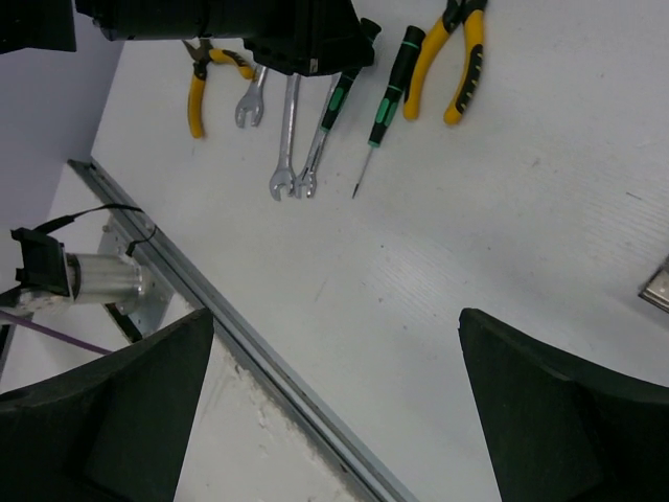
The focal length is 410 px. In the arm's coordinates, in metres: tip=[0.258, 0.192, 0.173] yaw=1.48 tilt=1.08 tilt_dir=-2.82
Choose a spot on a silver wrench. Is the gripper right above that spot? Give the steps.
Silver wrench: pixel (284, 175)
Going straight down, the gripper lands at: (490, 306)
Offset right in the image ≈ -0.195 m
Offset up in the image ≈ 0.130 m
Image right, in the arm's axes = (cos(yaw), sin(yaw)) = (cos(1.48), sin(1.48)) = (0.091, 0.996)
Image up, in the arm's axes = (-sin(yaw), cos(yaw)) = (-0.996, 0.091)
Move = offset right × image right + offset up × image up = -0.195 × (0.091, 0.996) + 0.130 × (-0.996, 0.091) = (-0.147, -0.182) m
New position = tip + move = (0.258, 0.192) + (-0.147, -0.182) = (0.111, 0.010) m
Length of the move = √((-0.147)² + (-0.182)²) = 0.234 m
Lined up (within 0.02 m)? 0.234 ≥ 0.02, so no
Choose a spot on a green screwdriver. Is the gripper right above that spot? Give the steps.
Green screwdriver: pixel (410, 49)
Going straight down, the gripper lands at: (490, 306)
Offset right in the image ≈ -0.047 m
Offset up in the image ≈ 0.205 m
Image right, in the arm's axes = (cos(yaw), sin(yaw)) = (cos(1.48), sin(1.48)) = (0.091, 0.996)
Image up, in the arm's axes = (-sin(yaw), cos(yaw)) = (-0.996, 0.091)
Move = offset right × image right + offset up × image up = -0.047 × (0.091, 0.996) + 0.205 × (-0.996, 0.091) = (-0.208, -0.028) m
New position = tip + move = (0.258, 0.192) + (-0.208, -0.028) = (0.050, 0.164) m
Length of the move = √((-0.208)² + (-0.028)²) = 0.210 m
Lined up (within 0.02 m)? 0.210 ≥ 0.02, so no
